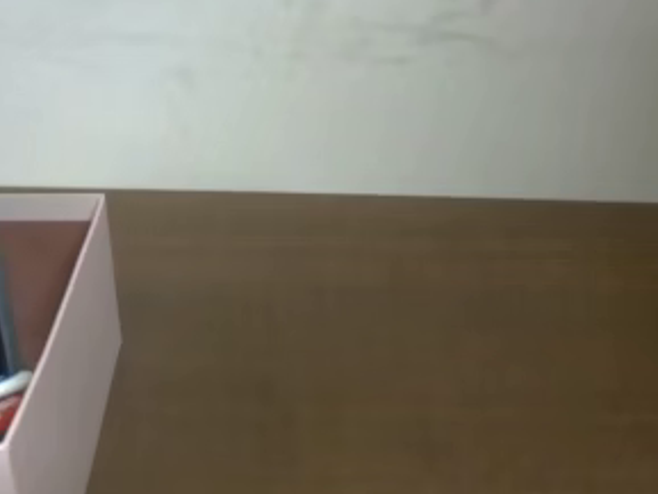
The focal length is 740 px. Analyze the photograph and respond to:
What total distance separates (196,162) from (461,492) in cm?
38.4

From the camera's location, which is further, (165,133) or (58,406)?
(165,133)

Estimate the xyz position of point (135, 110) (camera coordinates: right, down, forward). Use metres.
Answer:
(-0.159, -0.111, 0.602)

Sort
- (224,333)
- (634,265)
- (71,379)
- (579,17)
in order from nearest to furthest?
1. (71,379)
2. (224,333)
3. (634,265)
4. (579,17)

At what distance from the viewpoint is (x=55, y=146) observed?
0.613 metres

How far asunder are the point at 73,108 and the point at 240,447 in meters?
0.363

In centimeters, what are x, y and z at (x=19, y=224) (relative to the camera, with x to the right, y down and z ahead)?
(-16.3, -1.2, 38.2)

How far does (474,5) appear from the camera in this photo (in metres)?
0.575

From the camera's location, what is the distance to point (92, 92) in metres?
0.593

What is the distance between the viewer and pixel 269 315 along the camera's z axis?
0.460 m

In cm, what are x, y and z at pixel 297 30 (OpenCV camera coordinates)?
(-2.5, -16.7, 57.9)

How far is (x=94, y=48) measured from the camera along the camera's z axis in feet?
1.898

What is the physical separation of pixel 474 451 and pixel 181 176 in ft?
1.215

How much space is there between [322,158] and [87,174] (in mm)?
200

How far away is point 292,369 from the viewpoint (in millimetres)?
412

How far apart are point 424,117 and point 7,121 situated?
34.2 centimetres

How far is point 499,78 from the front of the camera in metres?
0.601

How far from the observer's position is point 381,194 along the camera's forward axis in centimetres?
64.2

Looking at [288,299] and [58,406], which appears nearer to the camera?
[58,406]

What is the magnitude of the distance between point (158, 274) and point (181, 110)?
0.543ft

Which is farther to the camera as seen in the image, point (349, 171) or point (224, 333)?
point (349, 171)

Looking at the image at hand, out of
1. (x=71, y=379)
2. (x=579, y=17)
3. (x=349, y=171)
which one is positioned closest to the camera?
(x=71, y=379)

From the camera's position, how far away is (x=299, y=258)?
531 millimetres
